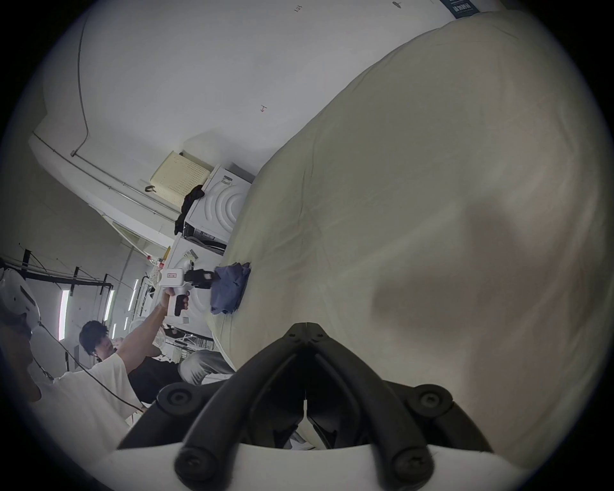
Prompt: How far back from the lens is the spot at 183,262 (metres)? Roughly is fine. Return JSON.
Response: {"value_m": 0.98}

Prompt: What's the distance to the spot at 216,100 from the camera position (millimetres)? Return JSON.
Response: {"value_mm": 847}

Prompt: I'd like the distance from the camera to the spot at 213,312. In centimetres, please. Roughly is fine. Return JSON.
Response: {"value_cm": 52}

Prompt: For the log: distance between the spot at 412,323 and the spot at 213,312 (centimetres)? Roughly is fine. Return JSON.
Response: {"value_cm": 58}

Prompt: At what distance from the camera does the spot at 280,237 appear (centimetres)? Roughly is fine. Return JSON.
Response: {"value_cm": 40}

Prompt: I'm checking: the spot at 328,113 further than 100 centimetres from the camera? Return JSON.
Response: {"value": false}

